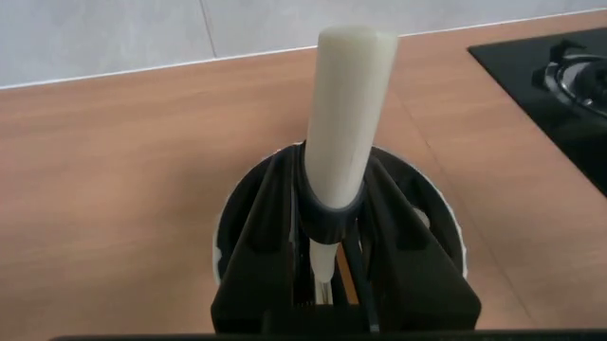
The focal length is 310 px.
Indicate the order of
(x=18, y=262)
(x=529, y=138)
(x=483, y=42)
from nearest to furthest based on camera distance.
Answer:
(x=18, y=262) < (x=529, y=138) < (x=483, y=42)

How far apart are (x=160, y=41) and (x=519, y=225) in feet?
2.205

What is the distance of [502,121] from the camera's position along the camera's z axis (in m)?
0.514

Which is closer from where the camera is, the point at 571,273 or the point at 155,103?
the point at 571,273

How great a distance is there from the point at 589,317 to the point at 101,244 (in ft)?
1.898

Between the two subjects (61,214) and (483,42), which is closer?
(61,214)

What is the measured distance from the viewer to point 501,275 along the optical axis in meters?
0.367

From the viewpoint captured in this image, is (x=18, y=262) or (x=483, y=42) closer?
(x=18, y=262)

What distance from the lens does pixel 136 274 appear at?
0.355 m

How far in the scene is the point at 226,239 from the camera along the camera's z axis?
7.17 inches

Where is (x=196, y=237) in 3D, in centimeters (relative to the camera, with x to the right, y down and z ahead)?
(-13.5, 8.1, 38.5)

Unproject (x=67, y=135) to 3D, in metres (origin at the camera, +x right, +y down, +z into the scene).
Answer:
(-0.376, -0.059, 0.481)

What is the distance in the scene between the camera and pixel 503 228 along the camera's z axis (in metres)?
0.405

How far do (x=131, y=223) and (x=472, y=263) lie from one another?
43.2 cm

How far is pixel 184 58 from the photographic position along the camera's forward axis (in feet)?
1.996

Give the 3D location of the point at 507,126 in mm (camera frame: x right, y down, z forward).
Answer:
(338, -78, 507)

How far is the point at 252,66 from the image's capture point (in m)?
0.597

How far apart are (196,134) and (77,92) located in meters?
0.257

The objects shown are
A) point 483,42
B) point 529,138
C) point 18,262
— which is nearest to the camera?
point 18,262

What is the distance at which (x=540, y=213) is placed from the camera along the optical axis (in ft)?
1.376

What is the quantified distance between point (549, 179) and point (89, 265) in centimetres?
63.1

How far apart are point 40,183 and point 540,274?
0.672m

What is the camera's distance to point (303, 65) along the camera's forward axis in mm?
599
